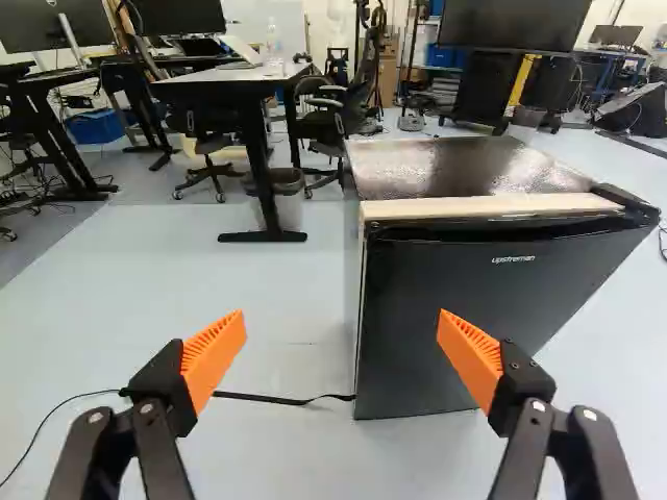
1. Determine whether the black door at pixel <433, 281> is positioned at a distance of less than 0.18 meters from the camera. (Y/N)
N.
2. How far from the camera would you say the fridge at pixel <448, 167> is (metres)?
The fridge at pixel <448, 167> appears at a camera distance of 0.50 meters.
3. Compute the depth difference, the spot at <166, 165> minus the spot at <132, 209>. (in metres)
How much farther the spot at <166, 165> is than the spot at <132, 209> from the camera: 0.72 meters.
